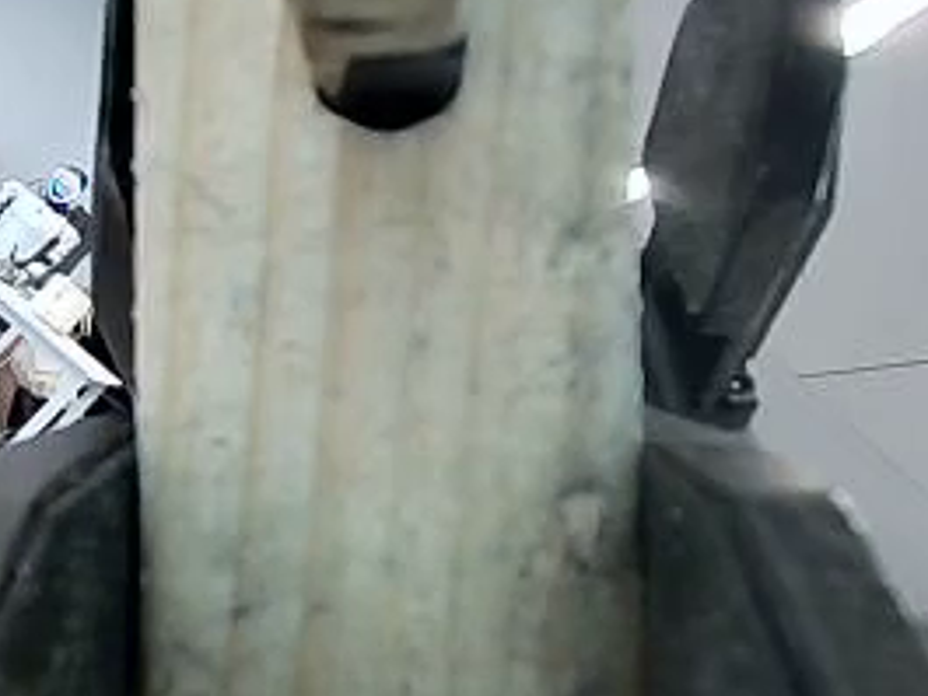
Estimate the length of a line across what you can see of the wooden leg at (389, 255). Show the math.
Actual size ≈ 3.8 cm
Edges: (138, 255), (632, 255)
Apparent size = 632 - 138 = 494 px
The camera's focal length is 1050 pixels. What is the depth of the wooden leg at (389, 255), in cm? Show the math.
Depth = focal length × actual size / apparent size = 1050 × 3.8 / 494 = 8.1 cm
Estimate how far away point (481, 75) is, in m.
0.079
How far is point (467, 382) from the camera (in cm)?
7.9
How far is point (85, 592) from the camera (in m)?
0.074
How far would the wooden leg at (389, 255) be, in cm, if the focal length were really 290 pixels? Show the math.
Depth = focal length × actual size / apparent size = 290 × 3.8 / 494 = 2.2 cm
